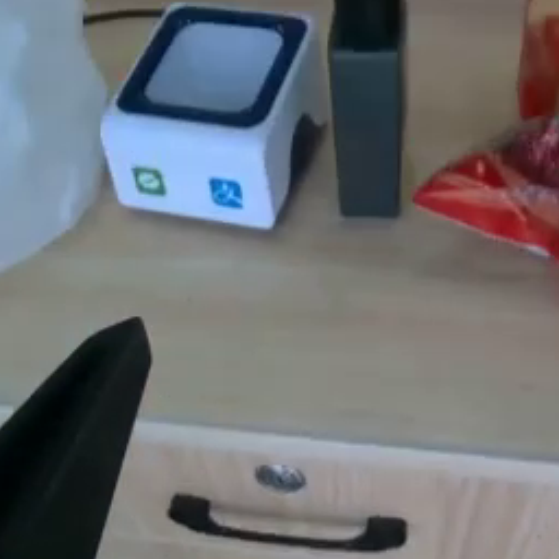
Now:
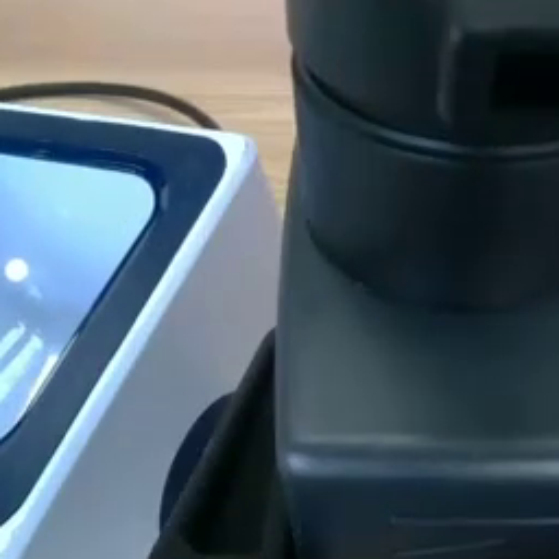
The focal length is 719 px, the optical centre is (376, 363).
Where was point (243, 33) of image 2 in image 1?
out of view
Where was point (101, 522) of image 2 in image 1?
[270, 115]
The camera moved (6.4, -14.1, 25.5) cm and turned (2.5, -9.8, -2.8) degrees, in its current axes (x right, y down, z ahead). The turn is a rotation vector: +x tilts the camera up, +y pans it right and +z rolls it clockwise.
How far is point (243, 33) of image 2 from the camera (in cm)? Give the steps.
Match in image 1: out of view, so can't triangulate
Estimated depth ~ 34.8 cm
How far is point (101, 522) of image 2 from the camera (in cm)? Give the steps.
Match in image 1: (270, 115)
Lens distortion: small
Without the rotation = (270, 115) rotated by (-2.5, 9.8, 2.8) degrees = (405, 150)
Parallax in y = 150 - 522 = -372 px
Pixels from centre = 150 - 363 = -213 px
Depth = (focal length * move down - pixels from centre * move ahead) / parallax = (719 * (-14.1) - (-213) * 25.5) / (-372) = (-10137.9 - (-5431.5)) / (-372) = -4706.4 / (-372) = 12.7 cm
